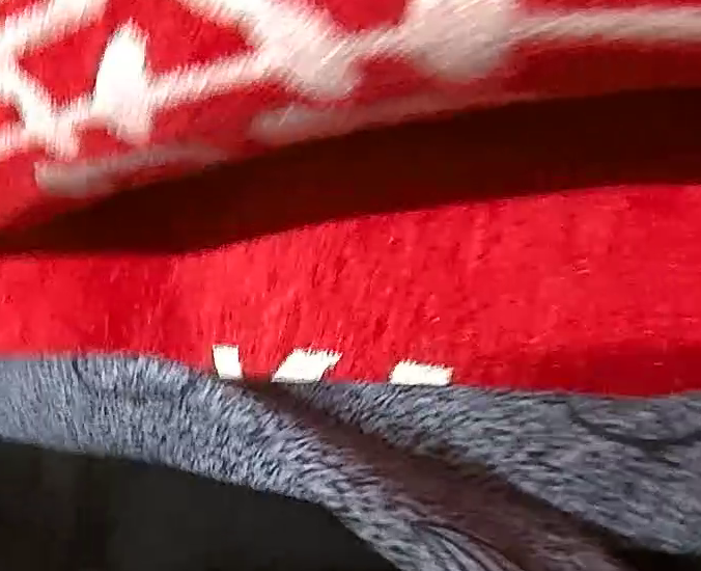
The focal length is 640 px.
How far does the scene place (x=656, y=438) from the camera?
0.365 feet

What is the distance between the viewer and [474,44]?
0.380ft

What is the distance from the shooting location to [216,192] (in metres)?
0.230

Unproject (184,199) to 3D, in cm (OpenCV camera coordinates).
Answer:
(-6.2, -3.4, 23.8)

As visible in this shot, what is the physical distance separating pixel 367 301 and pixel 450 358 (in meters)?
0.032

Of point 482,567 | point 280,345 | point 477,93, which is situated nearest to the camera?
point 482,567

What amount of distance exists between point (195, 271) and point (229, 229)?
0.063 feet

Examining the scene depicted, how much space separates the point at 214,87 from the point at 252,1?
0.026 meters

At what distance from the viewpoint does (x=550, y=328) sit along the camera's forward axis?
15.1cm

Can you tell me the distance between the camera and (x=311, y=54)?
0.421 feet

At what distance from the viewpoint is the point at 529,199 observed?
0.165 metres

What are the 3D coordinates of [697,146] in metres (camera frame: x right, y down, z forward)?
(0.088, -0.039, 0.144)

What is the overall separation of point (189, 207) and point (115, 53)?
97 millimetres

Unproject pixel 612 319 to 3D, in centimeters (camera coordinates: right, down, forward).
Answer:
(6.2, 0.6, 14.4)

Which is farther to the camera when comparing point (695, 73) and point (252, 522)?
point (252, 522)

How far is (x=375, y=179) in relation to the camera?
0.634 feet

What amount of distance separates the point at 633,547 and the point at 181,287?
0.170 m

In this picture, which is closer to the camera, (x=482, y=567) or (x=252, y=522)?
(x=482, y=567)

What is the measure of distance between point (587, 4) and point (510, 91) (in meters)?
0.031

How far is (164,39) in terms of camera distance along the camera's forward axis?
0.136 meters

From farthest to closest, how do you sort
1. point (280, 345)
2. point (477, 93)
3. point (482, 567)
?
point (280, 345), point (477, 93), point (482, 567)

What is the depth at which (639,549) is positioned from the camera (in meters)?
0.105

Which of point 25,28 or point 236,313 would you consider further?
point 236,313
